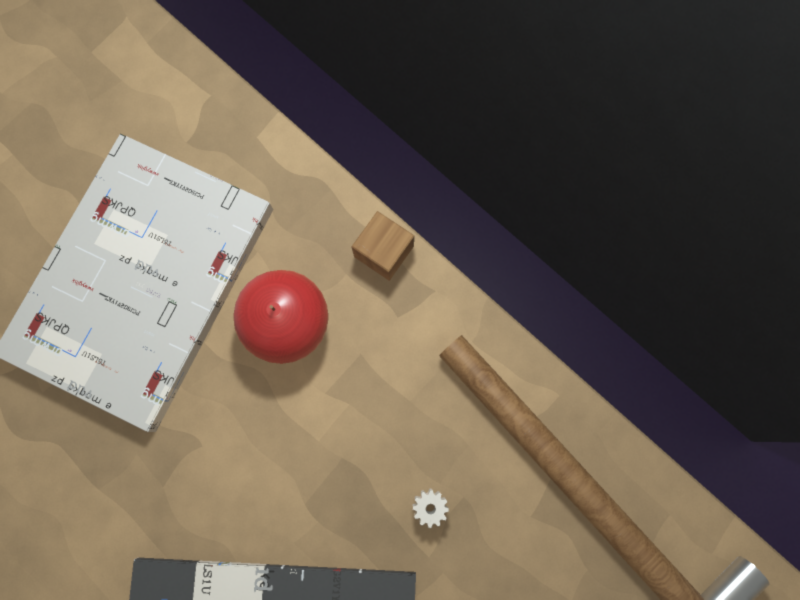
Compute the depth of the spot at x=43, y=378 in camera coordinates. 565 millimeters
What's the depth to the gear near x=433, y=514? 544 millimeters
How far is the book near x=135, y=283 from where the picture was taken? 579 millimeters
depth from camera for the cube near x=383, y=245 566 millimeters
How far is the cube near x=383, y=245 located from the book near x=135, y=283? 202 millimeters
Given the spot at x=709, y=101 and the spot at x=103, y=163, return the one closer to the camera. the spot at x=103, y=163
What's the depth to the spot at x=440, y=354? 568 millimeters
